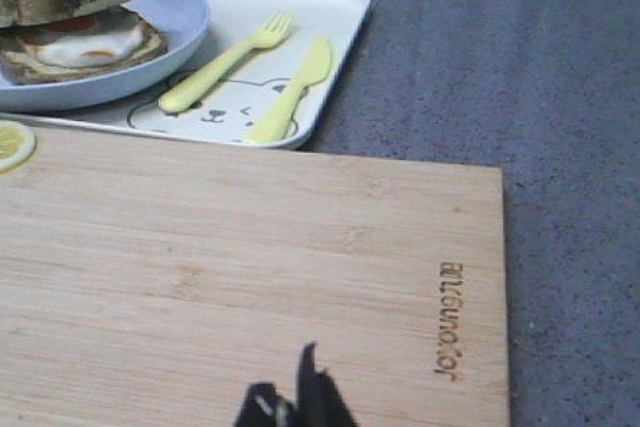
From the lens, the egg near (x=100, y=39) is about 47.0 cm away.
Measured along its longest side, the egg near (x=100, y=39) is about 7.9 cm.
